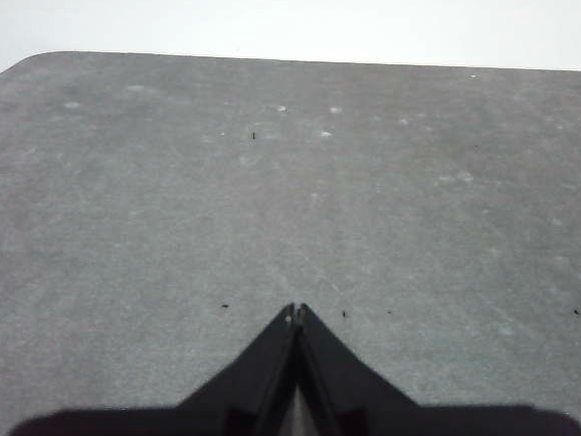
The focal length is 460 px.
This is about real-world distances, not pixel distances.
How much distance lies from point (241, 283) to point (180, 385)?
3.14 inches

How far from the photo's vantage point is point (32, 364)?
0.239m

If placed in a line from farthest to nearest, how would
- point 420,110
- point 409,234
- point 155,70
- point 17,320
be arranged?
point 155,70 > point 420,110 > point 409,234 > point 17,320

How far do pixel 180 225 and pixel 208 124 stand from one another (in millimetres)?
186

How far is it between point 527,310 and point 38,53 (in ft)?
2.414

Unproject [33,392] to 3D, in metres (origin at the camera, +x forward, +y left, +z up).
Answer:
(0.225, 0.126, -0.086)

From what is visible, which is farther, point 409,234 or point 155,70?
point 155,70

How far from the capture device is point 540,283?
0.304 metres

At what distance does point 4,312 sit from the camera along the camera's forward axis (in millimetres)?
267

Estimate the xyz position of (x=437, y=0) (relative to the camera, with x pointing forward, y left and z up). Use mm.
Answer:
(663, -212, 313)

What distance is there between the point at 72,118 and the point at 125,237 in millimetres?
235

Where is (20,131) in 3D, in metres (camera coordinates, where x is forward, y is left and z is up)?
(0.464, 0.269, 0.087)

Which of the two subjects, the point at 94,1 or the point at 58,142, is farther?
the point at 94,1

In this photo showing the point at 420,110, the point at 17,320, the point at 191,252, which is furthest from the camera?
the point at 420,110

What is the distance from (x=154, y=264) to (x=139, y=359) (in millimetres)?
77

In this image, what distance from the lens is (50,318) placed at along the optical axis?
0.264 meters

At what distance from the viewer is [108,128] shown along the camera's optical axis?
0.478 metres

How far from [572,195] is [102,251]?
1.274ft

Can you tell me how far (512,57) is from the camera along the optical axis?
27.87 inches

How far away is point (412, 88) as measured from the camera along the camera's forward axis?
0.615m

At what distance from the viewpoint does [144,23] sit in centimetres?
67.7

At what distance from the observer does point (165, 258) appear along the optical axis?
0.311 m

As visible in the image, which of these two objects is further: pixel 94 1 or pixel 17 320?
pixel 94 1
